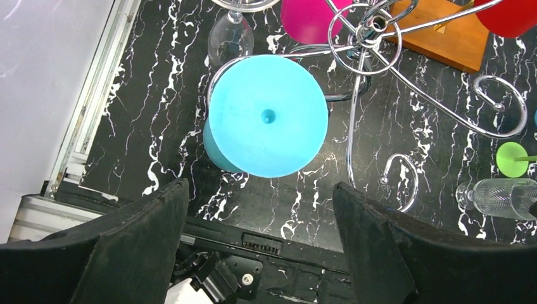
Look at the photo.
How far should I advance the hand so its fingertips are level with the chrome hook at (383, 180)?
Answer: About 217 mm
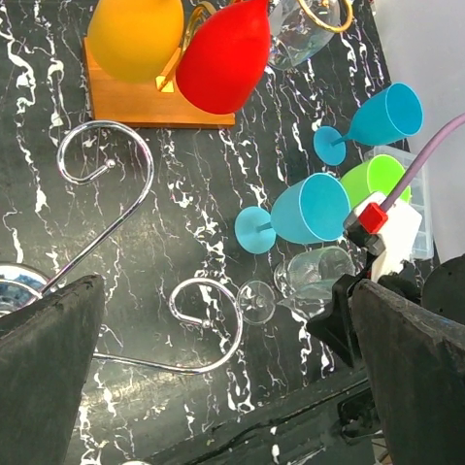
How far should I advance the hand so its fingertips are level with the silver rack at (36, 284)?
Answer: About 185 mm
